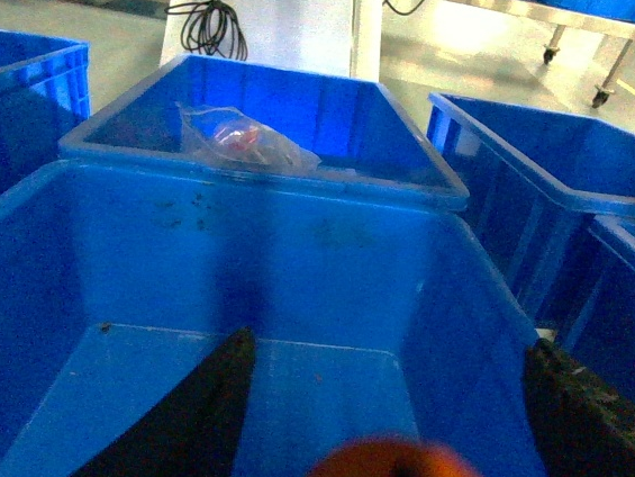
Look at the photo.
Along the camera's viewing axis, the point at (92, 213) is 0.360 m out.
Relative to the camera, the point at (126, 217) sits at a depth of 0.364 m.
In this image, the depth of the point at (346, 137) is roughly 0.835 m.
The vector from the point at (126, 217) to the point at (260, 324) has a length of 0.151 m.
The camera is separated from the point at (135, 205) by 0.360 m.
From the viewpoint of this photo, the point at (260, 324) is 0.419 m away.
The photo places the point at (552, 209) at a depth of 0.439 m.
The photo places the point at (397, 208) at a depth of 0.369 m.
